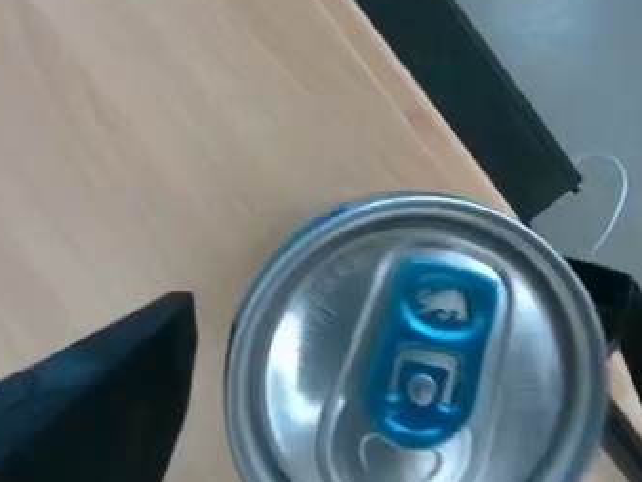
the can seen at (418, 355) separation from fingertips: 4cm
